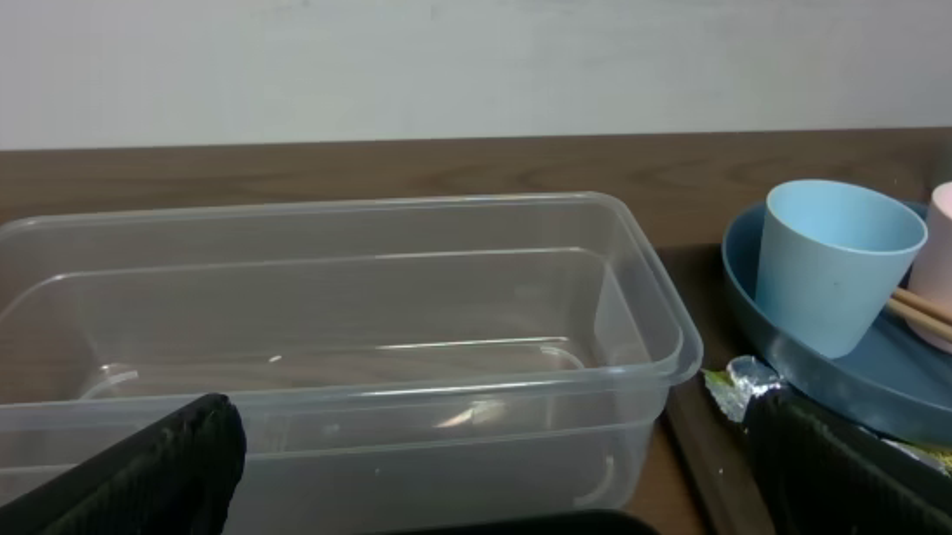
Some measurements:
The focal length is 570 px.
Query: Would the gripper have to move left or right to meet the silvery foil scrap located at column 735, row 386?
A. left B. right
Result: B.
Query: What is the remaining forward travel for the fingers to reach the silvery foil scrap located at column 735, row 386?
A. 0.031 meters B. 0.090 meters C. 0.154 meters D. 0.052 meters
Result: C.
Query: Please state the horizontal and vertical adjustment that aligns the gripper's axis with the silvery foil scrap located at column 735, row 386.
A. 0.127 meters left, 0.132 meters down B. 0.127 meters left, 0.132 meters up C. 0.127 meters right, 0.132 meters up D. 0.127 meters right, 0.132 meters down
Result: D.
